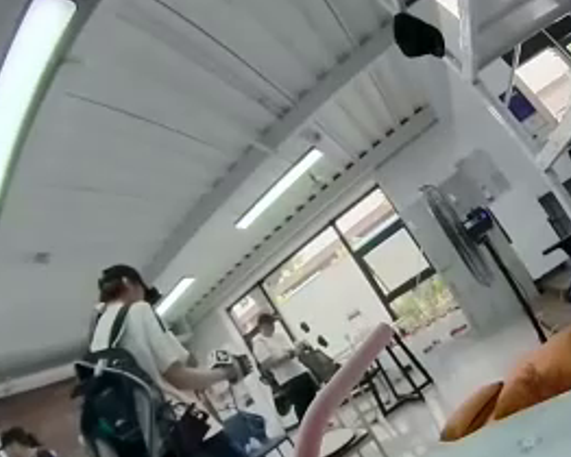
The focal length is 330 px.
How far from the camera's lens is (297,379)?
331.4 cm

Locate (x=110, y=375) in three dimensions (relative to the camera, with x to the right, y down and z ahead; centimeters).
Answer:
(-55.6, 42.5, 88.6)

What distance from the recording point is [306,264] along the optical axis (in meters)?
4.914

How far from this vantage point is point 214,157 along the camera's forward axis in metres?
3.266

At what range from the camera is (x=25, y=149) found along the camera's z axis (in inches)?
69.71

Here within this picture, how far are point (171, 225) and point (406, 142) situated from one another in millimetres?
3202

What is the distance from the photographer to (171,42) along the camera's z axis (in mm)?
2086

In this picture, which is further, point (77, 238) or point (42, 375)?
point (42, 375)

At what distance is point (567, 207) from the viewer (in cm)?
97.1

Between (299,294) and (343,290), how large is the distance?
26.90 inches

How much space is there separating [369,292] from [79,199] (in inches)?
142.28

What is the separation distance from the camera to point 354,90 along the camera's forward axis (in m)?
3.505

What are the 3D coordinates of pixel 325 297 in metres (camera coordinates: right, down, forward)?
(0.590, 0.983, 4.724)

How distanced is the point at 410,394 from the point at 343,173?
3170 mm

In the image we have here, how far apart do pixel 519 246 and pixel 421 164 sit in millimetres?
1627

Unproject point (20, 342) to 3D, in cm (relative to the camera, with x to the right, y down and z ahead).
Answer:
(-341.4, 122.0, 342.2)

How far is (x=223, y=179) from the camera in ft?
11.677

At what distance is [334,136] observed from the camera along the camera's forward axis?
13.312 feet

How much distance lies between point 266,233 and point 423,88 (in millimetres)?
2917

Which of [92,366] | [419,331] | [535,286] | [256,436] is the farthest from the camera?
[419,331]

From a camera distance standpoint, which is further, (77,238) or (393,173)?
(393,173)

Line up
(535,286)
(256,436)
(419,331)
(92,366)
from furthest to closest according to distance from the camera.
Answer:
(419,331)
(535,286)
(256,436)
(92,366)

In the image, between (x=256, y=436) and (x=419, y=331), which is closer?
(x=256, y=436)
